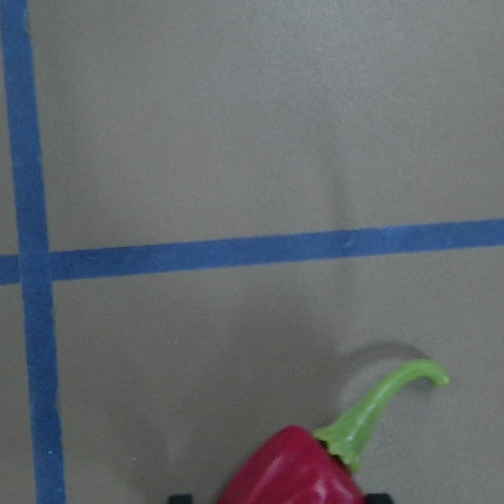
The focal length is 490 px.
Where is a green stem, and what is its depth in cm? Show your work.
Pixel: (345, 438)
Edge pixels: (332, 454), (429, 360)
Size in the image = sqrt((429 - 332)^2 + (454 - 360)^2) = 135 px
Physical size ≈ 4.8 cm
Distance = focal length * physical size / size in the image = 490 * 4.8 / 135 = 17.4 cm
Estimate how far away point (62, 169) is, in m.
0.166
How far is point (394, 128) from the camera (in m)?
0.177
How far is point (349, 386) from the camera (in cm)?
17.3
